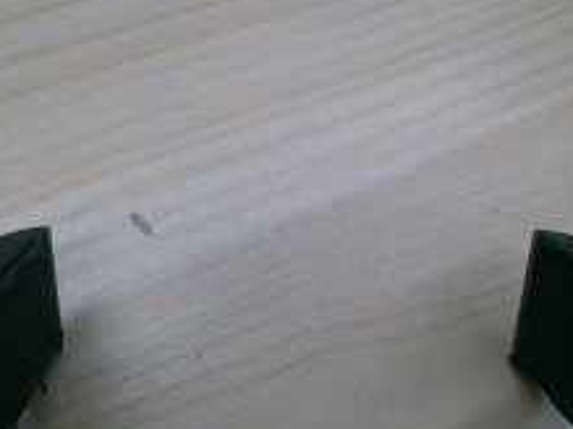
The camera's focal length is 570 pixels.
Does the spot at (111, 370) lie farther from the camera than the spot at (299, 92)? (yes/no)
No
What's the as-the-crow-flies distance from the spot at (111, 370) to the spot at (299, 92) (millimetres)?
73 mm
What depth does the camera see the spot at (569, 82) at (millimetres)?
138 mm
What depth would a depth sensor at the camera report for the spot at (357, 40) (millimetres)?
140 mm
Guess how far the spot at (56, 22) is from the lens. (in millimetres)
136 mm
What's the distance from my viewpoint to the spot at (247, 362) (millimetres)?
99 mm
